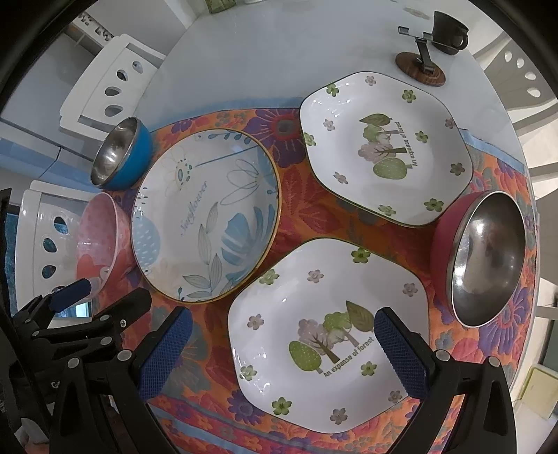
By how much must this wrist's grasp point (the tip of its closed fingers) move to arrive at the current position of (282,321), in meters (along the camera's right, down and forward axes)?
(0.000, 0.045, 0.098)

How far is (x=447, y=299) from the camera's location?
0.14 m

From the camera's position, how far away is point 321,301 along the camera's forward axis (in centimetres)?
22.2

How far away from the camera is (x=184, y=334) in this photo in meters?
0.09

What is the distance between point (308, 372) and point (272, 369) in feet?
0.14

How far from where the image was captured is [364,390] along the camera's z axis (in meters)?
0.20

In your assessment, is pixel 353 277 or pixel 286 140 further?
pixel 286 140

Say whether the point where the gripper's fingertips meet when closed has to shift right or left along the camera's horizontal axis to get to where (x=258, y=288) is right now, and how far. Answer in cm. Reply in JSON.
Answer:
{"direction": "left", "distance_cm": 2.5}

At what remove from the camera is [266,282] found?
0.22 meters

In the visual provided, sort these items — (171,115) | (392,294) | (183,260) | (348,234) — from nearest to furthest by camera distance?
(392,294)
(348,234)
(183,260)
(171,115)

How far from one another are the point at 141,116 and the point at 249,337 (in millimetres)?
478

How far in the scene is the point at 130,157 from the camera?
0.790 ft

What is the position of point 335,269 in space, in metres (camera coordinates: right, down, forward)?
(0.056, 0.023, 0.216)

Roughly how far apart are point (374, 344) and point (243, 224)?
0.20m

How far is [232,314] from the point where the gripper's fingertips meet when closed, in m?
0.11

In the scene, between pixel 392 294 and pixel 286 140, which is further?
pixel 286 140

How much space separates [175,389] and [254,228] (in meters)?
0.27

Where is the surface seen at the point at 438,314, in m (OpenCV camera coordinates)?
(0.185, 0.079, 0.195)

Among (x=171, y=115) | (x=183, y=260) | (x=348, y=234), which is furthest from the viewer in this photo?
(x=171, y=115)

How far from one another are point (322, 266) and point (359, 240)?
50 millimetres

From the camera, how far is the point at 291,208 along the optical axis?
24.0 centimetres

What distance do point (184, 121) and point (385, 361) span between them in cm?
44.9

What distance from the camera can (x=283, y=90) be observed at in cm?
26.4

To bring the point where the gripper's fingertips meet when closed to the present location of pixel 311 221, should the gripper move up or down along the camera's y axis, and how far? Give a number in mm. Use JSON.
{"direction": "up", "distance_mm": 64}

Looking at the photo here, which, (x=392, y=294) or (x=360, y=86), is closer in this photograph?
(x=392, y=294)

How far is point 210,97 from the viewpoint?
11.48 inches

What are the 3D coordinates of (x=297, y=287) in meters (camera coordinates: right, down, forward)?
(0.018, 0.043, 0.227)
